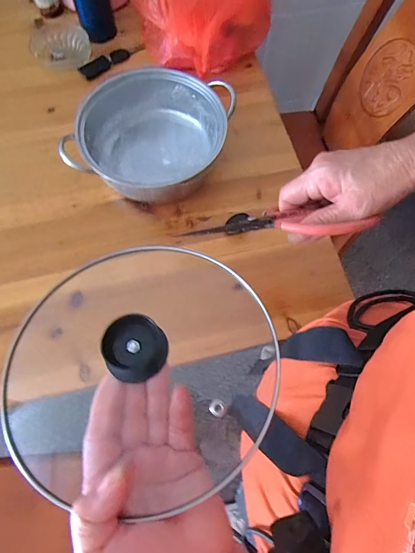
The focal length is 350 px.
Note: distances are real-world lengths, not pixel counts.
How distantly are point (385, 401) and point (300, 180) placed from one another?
7.62 inches

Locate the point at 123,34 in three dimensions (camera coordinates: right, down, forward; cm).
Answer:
(-16.6, -47.6, 69.4)

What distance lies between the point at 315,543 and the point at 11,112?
2.400 ft

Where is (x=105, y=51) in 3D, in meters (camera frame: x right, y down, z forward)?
(-0.191, -0.421, 0.660)

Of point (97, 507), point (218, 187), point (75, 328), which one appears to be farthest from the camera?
point (218, 187)

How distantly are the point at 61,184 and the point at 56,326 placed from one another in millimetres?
231

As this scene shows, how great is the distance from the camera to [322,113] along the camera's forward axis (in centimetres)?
105.0

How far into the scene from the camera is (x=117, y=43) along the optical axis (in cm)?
66.8

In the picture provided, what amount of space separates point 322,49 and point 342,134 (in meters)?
0.519

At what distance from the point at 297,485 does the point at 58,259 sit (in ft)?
1.357

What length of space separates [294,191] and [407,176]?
0.090 meters

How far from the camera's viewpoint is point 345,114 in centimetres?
82.7

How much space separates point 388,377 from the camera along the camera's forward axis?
0.721 ft

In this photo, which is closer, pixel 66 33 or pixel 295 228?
pixel 295 228

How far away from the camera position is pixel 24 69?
0.646 m

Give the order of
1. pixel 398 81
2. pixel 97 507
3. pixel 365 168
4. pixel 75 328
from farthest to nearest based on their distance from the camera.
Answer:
pixel 398 81 → pixel 75 328 → pixel 365 168 → pixel 97 507

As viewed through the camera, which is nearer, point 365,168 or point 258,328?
point 365,168

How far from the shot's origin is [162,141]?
1.913ft

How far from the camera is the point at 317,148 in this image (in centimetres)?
106.7

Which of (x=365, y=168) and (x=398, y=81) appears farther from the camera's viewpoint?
(x=398, y=81)

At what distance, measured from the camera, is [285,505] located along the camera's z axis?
28.1cm

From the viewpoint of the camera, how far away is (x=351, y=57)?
912mm

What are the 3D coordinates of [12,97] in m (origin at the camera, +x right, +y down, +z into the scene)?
(-0.347, -0.319, 0.629)
